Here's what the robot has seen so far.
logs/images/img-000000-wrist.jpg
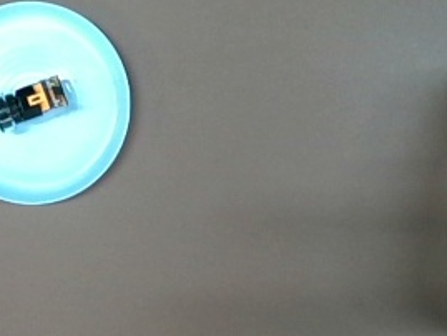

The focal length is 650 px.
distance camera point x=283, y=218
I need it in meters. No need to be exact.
0.64
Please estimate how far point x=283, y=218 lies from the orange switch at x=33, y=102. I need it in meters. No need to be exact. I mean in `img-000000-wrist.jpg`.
0.26
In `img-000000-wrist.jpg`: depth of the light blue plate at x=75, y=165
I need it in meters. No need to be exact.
0.60
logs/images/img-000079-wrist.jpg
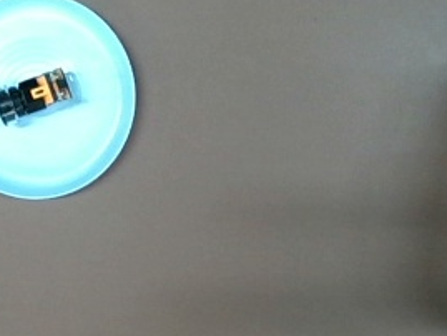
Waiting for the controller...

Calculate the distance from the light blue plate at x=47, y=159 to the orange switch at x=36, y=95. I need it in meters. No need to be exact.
0.07
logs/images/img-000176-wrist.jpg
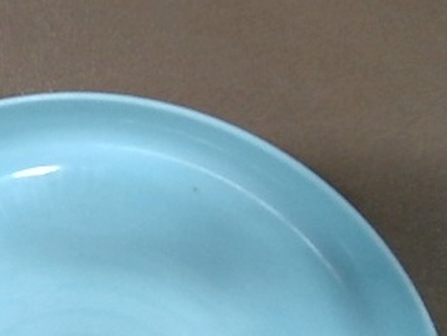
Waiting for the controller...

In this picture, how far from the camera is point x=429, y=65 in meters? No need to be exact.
0.17
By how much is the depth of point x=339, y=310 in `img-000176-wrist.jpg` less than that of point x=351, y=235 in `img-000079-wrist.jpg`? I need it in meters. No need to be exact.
0.48
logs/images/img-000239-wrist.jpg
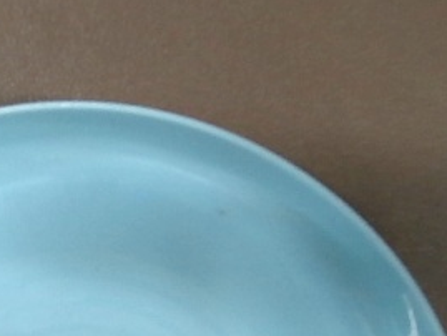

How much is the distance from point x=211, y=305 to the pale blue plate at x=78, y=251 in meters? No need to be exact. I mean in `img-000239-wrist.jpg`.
0.03
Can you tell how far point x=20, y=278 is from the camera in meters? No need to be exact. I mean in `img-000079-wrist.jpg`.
0.60
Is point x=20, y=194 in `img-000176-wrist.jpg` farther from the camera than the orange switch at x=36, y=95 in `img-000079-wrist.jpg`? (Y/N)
N
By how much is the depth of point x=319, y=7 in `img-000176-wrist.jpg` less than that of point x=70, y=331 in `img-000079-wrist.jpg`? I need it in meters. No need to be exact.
0.44
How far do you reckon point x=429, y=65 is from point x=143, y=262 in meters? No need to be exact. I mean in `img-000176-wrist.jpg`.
0.09
